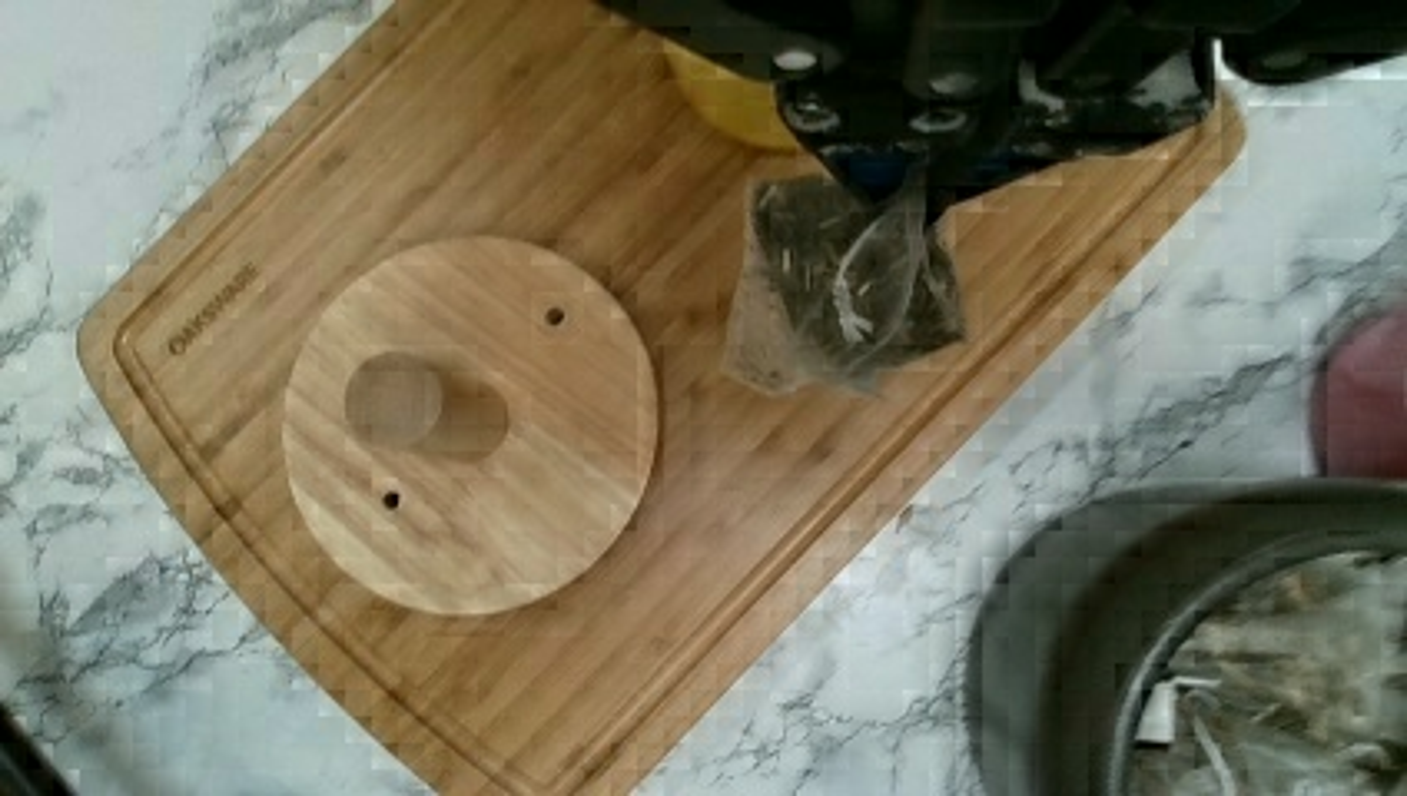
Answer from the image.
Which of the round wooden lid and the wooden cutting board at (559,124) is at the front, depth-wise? The round wooden lid
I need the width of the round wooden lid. 13.8 cm
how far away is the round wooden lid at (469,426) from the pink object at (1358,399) 32.7 cm
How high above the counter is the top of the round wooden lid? 11.1 cm
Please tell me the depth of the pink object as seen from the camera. 38.6 cm
